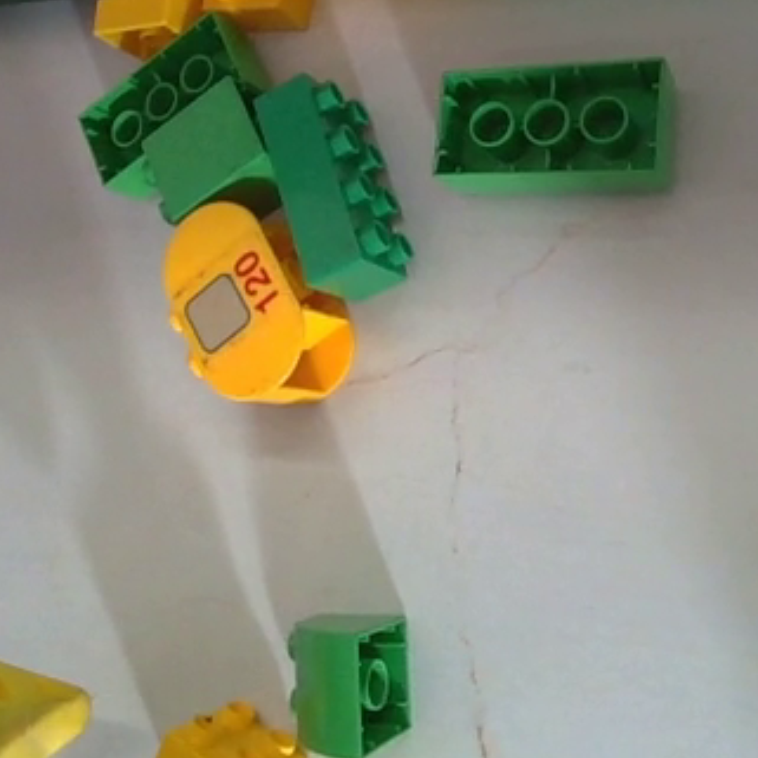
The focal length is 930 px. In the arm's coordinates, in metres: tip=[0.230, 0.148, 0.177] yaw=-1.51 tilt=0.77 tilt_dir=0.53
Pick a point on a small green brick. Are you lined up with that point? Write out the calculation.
Small green brick: at (348, 704)
Going straight down, the gripper lands at: (681, 526)
Error right in the picture ≈ -0.082 m
Error up in the picture ≈ -0.046 m
Picture right, in the arm's axes = (cos(yaw), sin(yaw)) = (cos(-1.51), sin(-1.51)) = (0.061, -0.998)
Picture up, in the arm's axes = (-sin(yaw), cos(yaw)) = (0.998, 0.061)
Move = error right · picture right + error up · picture up = -0.082 · (0.061, -0.998) + (-0.046) · (0.998, 0.061) = (-0.051, 0.079) m
Goal = tip + move = (0.230, 0.148) + (-0.051, 0.079) = (0.179, 0.227) m
Length of the move = √((-0.051)² + 0.079²) = 0.094 m
Lined up (within 0.02 m)? 0.094 ≥ 0.02, so no
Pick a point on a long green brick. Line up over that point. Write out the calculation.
Long green brick: at (327, 164)
Going straight down, the gripper lands at: (681, 526)
Error right in the picture ≈ -0.090 m
Error up in the picture ≈ 0.101 m
Picture right, in the arm's axes = (cos(yaw), sin(yaw)) = (cos(-1.51), sin(-1.51)) = (0.061, -0.998)
Picture up, in the arm's axes = (-sin(yaw), cos(yaw)) = (0.998, 0.061)
Move = error right · picture right + error up · picture up = -0.090 · (0.061, -0.998) + 0.101 · (0.998, 0.061) = (0.095, 0.096) m
Goal = tip + move = (0.230, 0.148) + (0.095, 0.096) = (0.325, 0.244) m
Length of the move = √(0.095² + 0.096²) = 0.135 m
Lined up already (within 0.02 m)? 0.135 ≥ 0.02, so no
